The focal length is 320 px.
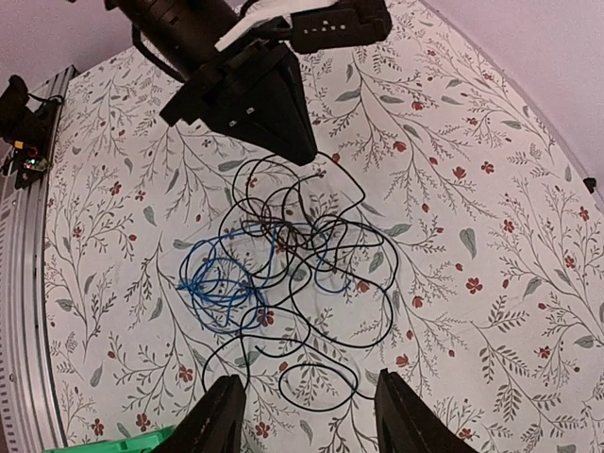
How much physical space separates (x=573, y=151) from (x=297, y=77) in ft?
1.331

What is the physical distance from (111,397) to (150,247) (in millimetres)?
170

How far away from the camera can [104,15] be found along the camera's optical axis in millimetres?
473

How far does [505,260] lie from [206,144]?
362 mm

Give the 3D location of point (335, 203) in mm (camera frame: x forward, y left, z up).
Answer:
(325, -33, 21)

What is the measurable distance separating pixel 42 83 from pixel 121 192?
49.5 centimetres

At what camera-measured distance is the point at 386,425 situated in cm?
8.5

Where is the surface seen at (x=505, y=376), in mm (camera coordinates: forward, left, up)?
(237, -189, -142)

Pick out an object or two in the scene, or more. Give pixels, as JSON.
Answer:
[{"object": "blue cable", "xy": [212, 277]}]

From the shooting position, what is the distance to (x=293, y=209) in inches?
12.83

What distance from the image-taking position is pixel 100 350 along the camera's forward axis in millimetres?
280

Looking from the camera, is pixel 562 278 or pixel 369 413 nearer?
pixel 369 413

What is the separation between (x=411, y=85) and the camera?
386mm

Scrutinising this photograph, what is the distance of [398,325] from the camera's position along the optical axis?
27.0 centimetres

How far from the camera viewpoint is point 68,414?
0.818ft

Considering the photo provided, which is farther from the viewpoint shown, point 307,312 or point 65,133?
point 65,133

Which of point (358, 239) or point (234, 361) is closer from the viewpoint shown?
point (234, 361)

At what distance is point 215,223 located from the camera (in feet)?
1.076
